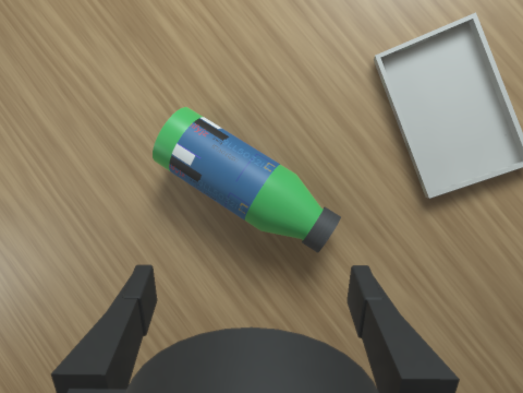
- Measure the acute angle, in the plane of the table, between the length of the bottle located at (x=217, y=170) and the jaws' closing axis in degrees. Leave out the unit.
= 32
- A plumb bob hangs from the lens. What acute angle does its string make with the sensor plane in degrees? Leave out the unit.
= 80
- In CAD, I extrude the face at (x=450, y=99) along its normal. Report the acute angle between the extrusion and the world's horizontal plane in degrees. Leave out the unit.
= 90
